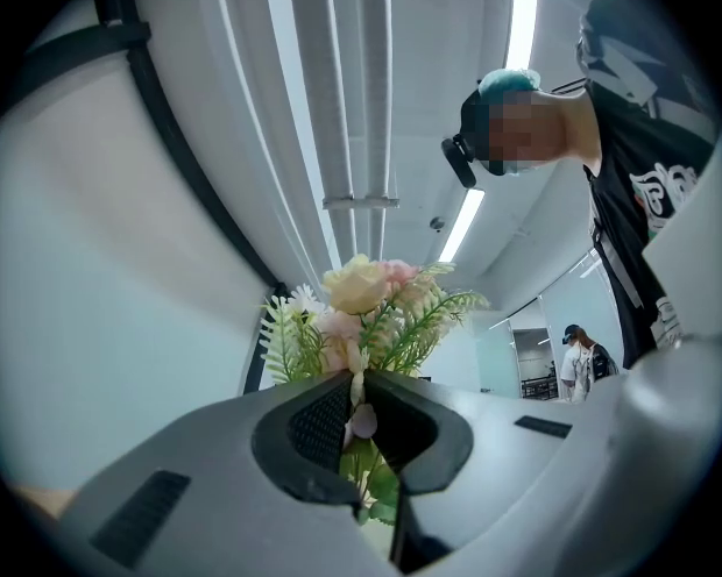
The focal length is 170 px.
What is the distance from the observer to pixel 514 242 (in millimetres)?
2689

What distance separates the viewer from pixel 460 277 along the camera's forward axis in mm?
3678

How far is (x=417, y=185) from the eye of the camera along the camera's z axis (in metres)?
2.10

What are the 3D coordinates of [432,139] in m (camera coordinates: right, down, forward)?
(0.817, -1.687, 1.539)

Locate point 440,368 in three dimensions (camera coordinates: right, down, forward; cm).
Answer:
(138.5, 138.8, 275.6)

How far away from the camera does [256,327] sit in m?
1.16

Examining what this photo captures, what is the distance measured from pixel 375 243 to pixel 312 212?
476 millimetres

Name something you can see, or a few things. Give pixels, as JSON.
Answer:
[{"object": "flowers", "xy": [365, 300]}]

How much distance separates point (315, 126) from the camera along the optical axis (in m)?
0.57

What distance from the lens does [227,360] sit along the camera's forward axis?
864 millimetres

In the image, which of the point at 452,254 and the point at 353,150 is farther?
the point at 452,254

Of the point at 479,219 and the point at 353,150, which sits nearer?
the point at 353,150

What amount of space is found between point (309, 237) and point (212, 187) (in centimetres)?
70.8

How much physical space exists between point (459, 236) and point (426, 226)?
70.0 centimetres

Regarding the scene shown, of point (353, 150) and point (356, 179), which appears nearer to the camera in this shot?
point (353, 150)

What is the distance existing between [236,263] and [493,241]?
12.294 ft

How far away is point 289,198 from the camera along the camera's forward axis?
0.92m

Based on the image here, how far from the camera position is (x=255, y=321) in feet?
3.79
